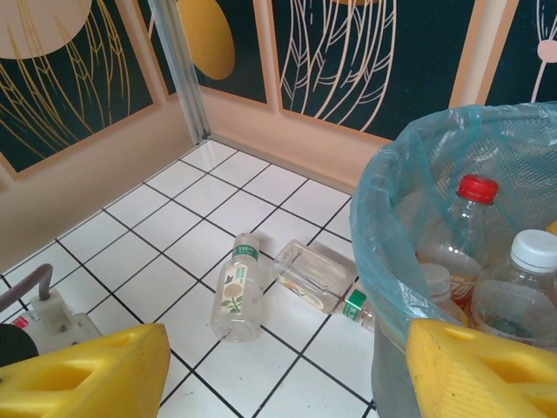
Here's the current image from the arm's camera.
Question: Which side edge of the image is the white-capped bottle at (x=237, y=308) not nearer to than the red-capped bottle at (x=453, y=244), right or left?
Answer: right

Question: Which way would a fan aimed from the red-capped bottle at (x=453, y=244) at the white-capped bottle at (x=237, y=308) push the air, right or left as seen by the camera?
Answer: left

